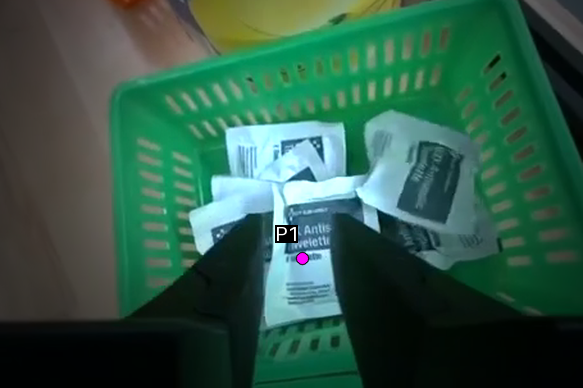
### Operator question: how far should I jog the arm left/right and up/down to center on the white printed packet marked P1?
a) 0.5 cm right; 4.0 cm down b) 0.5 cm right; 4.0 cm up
a

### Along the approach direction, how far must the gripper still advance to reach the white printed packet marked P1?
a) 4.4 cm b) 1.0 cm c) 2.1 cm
a

